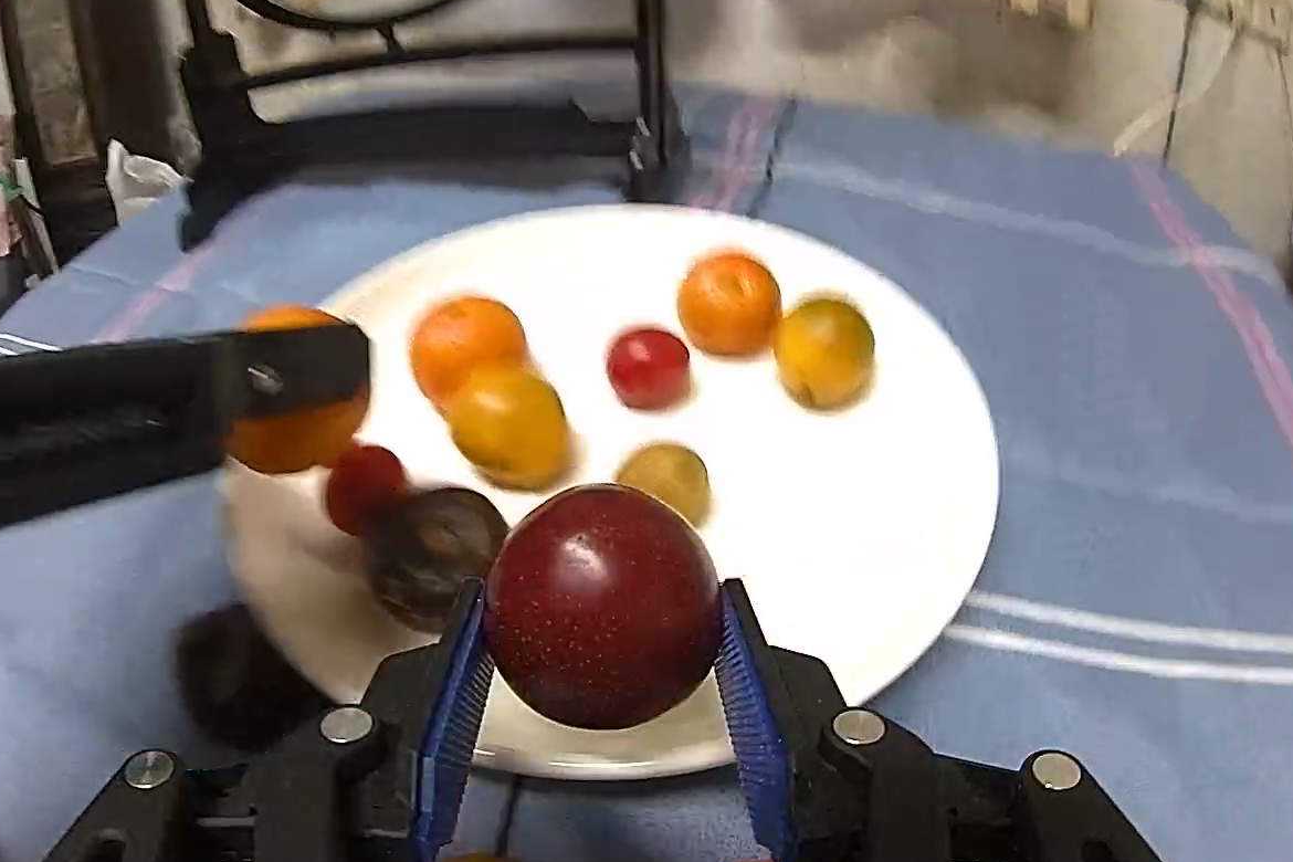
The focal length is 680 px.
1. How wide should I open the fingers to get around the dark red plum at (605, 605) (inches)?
About 1.5 in
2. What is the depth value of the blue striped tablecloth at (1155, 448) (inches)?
About 8.7 in
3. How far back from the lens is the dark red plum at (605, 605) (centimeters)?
About 10.0 cm
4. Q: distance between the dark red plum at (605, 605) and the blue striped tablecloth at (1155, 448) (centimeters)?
About 26.5 cm
